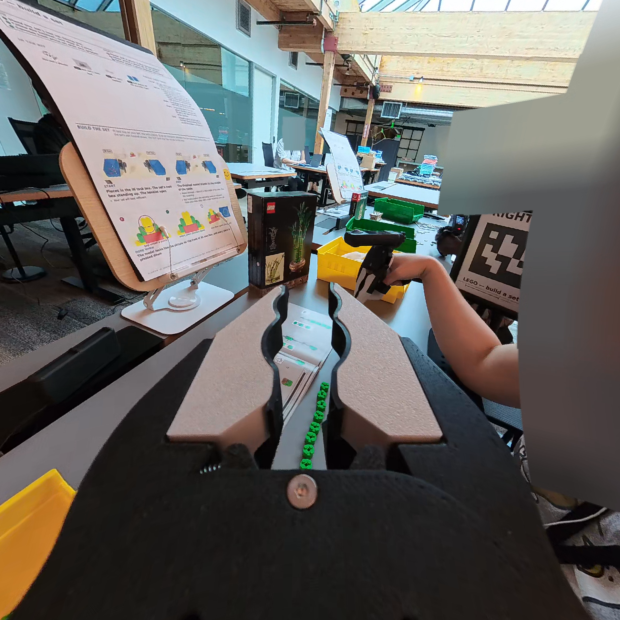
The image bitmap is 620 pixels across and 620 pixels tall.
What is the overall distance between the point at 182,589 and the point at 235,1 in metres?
7.048

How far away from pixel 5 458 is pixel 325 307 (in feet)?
2.017

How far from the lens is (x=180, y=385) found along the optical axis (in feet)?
0.252

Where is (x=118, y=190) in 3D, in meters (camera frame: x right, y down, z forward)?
(-0.305, -0.191, 0.414)

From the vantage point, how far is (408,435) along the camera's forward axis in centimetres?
6.3

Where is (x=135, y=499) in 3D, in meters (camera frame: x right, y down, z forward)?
(-0.035, 0.038, 0.052)

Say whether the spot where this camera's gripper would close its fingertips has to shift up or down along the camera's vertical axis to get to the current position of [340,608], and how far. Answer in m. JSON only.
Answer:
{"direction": "down", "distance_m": 0.057}

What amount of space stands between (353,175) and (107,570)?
6.203 feet

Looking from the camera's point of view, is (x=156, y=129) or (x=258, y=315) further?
(x=156, y=129)

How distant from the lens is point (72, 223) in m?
1.569

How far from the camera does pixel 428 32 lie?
15.291 ft

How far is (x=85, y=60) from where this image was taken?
402mm

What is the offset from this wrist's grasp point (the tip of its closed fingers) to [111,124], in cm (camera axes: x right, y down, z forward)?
(-30.9, -27.5, 25.3)

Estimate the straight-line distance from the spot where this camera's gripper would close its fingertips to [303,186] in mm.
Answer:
5086

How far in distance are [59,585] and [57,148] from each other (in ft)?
7.731

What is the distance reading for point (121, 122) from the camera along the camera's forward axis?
0.419 m

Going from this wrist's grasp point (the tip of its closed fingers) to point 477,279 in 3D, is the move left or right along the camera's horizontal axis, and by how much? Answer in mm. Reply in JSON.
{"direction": "right", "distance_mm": 523}

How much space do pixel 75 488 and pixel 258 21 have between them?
7367 millimetres

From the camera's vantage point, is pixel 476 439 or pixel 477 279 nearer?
pixel 476 439

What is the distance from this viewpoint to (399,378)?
7.9cm

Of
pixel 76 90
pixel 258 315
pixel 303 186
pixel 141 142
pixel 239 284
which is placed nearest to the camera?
pixel 258 315

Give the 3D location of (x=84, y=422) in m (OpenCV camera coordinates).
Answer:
(-0.324, 0.161, 0.373)

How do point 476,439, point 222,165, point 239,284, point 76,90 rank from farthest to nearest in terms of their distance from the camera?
1. point 239,284
2. point 222,165
3. point 76,90
4. point 476,439

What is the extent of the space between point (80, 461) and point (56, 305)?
1944 mm

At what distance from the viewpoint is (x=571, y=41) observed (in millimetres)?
4125

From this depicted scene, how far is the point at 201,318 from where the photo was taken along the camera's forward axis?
0.608 m
